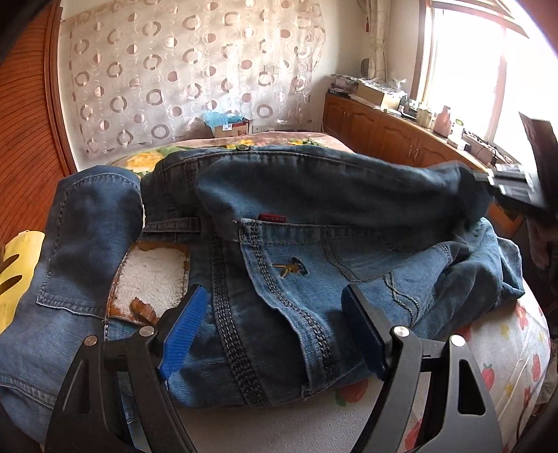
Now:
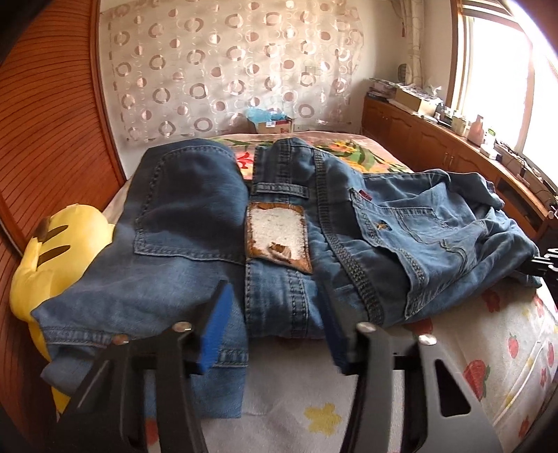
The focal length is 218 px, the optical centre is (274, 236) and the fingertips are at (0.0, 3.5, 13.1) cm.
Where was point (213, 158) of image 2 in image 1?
[104, 190]
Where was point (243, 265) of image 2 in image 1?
[103, 325]
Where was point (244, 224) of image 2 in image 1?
[115, 273]
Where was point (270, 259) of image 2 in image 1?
[128, 320]
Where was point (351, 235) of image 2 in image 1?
[243, 282]
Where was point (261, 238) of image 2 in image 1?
[125, 292]
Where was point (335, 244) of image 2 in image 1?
[220, 295]
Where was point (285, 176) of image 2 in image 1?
[172, 209]
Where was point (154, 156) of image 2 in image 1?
[61, 190]
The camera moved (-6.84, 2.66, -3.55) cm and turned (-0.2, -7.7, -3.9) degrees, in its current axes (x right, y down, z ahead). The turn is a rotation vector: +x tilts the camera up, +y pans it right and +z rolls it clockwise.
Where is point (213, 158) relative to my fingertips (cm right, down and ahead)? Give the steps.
Match in image 1: (104, 190)
Lens distortion: too large to triangulate
Depth ≈ 20.3 cm
Right of the camera ≈ -6.0 cm
Down from the camera ≈ -7.8 cm
Offset = (right, down, depth) − fingertips = (-6.0, -7.8, 20.3) − (0.0, 3.5, 13.1) = (-6.0, -11.3, 7.2) cm
Between the fingers? no
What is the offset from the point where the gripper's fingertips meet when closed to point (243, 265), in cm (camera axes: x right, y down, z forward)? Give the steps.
Match in image 1: (103, 325)
Lens distortion: too large to triangulate
Depth ≈ 14.5 cm
Right of the camera = (x − centre x) × depth ÷ focal length = (243 − 274) × 14.5 ÷ 218 = -2.1 cm
Down from the camera = (y − centre y) × depth ÷ focal length = (265 − 236) × 14.5 ÷ 218 = 1.9 cm
Offset = (right, down, depth) − fingertips = (-2.1, 1.9, 14.5) − (0.0, 3.5, 13.1) = (-2.1, -1.6, 1.4) cm
Between the fingers? no
